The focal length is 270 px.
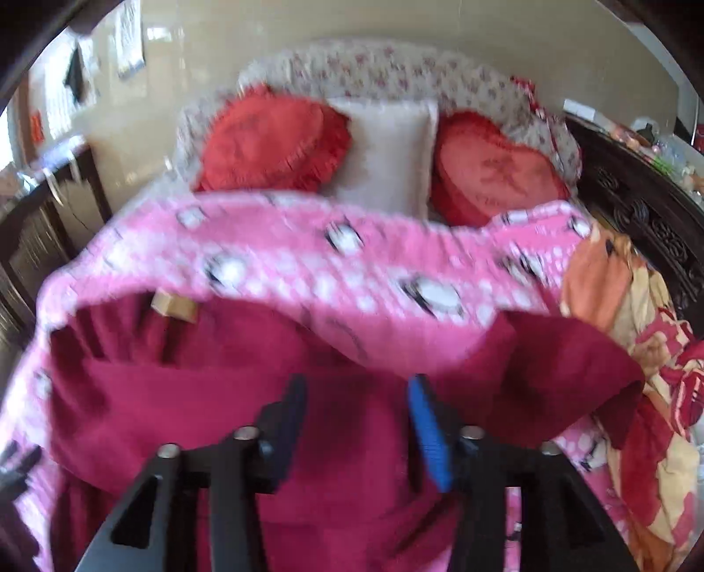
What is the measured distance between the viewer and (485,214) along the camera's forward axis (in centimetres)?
57.4

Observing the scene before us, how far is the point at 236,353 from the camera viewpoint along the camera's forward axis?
181mm

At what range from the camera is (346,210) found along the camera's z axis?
0.995ft

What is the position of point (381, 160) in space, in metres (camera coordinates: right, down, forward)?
(0.060, -0.335, 0.531)

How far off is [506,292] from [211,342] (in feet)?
0.84

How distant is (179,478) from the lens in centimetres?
5.4

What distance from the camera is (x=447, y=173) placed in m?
0.59

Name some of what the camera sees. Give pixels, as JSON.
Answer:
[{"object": "orange cloth", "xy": [603, 282]}]

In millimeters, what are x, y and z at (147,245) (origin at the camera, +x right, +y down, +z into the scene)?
(-246, -79, 247)

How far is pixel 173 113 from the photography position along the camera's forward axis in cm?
78.4

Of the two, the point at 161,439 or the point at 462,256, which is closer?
the point at 161,439

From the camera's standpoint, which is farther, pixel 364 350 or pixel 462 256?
pixel 462 256

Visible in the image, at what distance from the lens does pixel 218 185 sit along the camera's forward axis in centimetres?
51.9

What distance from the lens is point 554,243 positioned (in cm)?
30.0

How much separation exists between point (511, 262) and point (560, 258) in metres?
0.11

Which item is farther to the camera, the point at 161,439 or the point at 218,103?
the point at 218,103

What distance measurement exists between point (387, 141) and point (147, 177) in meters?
1.32

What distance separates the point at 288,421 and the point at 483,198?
661 millimetres
